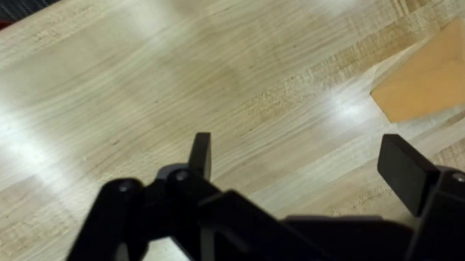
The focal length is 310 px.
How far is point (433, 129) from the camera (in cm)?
30.1
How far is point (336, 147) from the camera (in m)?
0.291
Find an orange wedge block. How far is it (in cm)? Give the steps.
Pixel: (430, 79)
Edges: (411, 51), (453, 106)
Apparent size = √((453 − 411)² + (106 − 51)²) = 69 px
Physical size ≈ 5.9 cm
Depth = focal length × physical size ÷ apparent size = 310 × 5.9 ÷ 69 = 26.5 cm
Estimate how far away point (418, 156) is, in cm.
13.2
